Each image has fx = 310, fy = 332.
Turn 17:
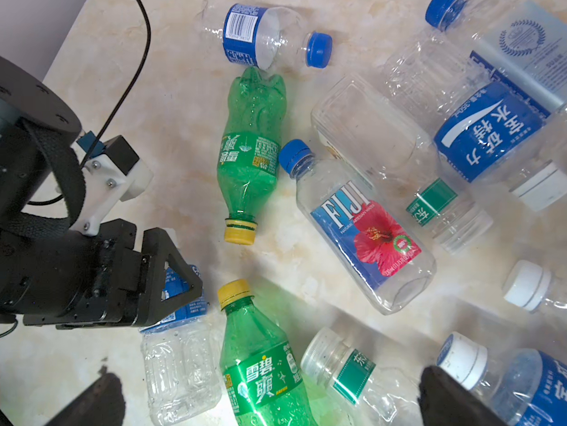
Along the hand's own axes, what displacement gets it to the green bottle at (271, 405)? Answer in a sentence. Shift 0.003 m to the right, 0.136 m down and 0.080 m forward.
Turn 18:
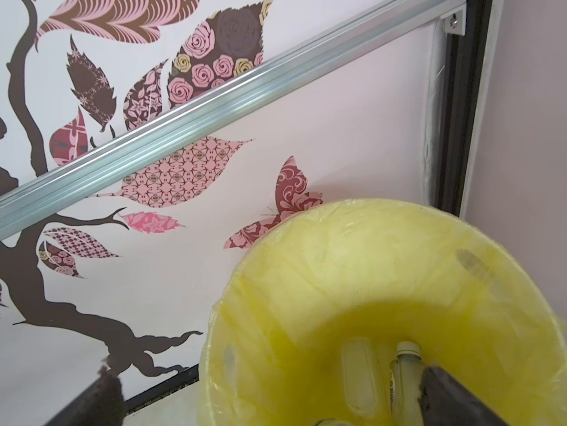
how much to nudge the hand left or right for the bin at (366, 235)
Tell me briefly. For the bin at (366, 235): 0.114 m to the right.
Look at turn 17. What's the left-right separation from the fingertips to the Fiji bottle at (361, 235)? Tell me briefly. Probably 0.075 m to the right.
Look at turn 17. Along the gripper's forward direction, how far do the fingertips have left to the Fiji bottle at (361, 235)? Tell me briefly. 0.146 m along the approach axis.
